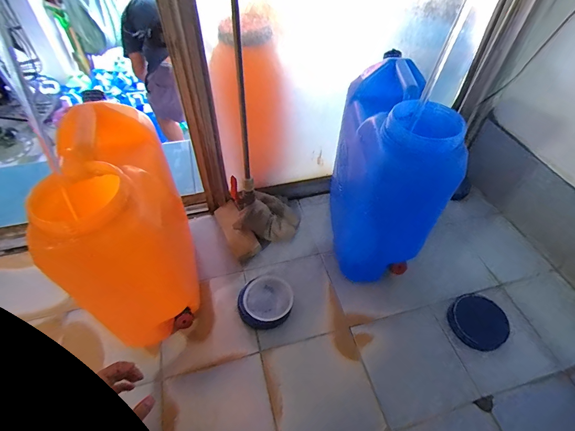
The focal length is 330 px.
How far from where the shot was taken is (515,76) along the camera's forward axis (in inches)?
32.18

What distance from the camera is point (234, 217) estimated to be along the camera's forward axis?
2.726 ft

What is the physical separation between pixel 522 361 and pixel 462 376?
0.135 m

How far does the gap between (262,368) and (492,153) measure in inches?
33.66

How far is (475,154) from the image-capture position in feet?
3.256

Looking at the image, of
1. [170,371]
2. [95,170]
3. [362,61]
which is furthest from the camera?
[362,61]

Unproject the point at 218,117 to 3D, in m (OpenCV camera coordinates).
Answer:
(-0.150, -0.214, 0.708)

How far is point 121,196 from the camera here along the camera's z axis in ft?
1.411

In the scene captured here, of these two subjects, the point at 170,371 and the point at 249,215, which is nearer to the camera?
the point at 170,371

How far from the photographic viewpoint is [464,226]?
0.936m

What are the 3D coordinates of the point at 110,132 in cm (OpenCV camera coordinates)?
(-30.1, -14.0, 55.3)

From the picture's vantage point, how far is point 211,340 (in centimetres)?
70.8

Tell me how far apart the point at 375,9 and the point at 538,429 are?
0.877 m

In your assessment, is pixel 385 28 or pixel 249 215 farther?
pixel 249 215

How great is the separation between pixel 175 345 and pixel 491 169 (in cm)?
97.0

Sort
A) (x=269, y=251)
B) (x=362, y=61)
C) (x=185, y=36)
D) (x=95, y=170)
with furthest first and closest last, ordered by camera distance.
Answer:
(x=269, y=251) → (x=362, y=61) → (x=185, y=36) → (x=95, y=170)

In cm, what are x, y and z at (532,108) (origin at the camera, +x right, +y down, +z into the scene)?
(60.0, -26.3, 79.8)

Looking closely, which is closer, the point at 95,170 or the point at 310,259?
the point at 95,170

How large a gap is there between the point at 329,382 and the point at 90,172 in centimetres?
56.3

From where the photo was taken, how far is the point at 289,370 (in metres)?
0.663

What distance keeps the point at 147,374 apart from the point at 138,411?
0.194 metres

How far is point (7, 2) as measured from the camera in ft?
6.209

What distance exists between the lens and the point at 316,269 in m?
0.833
